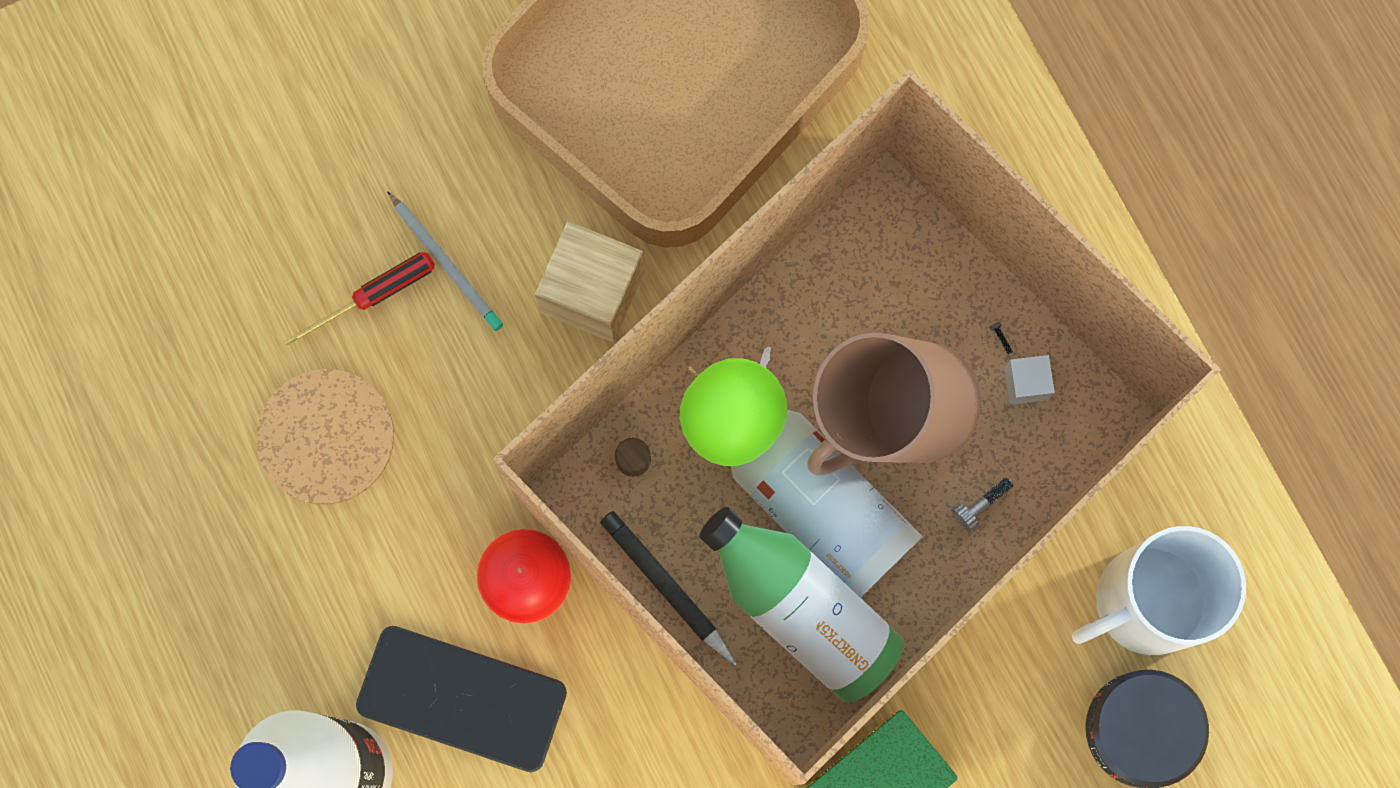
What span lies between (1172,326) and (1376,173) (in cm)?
101.7

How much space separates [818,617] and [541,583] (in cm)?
20.2

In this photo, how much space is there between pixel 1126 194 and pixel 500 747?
1116mm

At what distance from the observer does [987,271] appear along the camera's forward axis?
5.139ft

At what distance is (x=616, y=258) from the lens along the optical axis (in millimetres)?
1507

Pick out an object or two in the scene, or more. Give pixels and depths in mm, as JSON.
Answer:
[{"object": "coaster", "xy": [325, 436], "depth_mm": 1538}, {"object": "bottle", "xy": [827, 508], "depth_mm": 1460}]

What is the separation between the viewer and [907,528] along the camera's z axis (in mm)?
1471

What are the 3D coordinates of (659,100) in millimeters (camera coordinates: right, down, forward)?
(-32, -231, 1592)

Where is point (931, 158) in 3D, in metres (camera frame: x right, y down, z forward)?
(0.173, -0.176, 1.514)

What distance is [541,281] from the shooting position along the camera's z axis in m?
1.503

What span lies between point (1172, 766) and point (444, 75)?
76.5cm

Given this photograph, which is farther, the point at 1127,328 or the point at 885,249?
the point at 885,249

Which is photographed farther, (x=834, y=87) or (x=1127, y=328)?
(x=834, y=87)

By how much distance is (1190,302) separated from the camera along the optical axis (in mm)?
2251

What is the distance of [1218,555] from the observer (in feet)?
4.729

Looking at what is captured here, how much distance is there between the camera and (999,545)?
5.003 feet

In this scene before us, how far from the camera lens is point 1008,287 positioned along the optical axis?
5.131 ft
